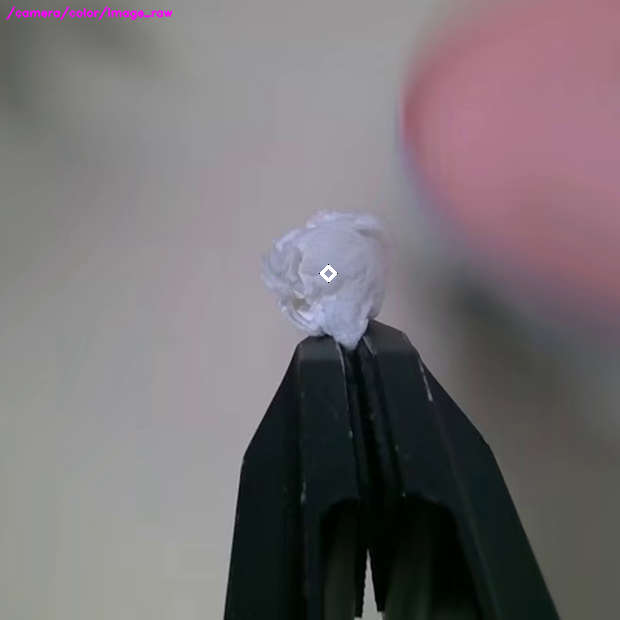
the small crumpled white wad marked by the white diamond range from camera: 9.2 cm
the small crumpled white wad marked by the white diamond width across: 2.3 cm
